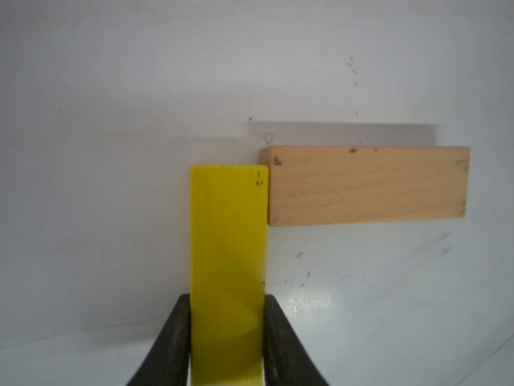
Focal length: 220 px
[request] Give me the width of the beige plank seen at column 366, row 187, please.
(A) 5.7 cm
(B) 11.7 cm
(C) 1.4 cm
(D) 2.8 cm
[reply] D
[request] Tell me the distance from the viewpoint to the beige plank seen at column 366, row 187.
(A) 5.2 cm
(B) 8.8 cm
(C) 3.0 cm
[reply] B
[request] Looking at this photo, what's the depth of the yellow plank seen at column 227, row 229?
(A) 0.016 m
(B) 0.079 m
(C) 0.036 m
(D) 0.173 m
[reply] B
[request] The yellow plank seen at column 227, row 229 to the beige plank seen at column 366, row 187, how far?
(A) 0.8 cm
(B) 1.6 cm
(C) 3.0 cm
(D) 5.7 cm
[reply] D
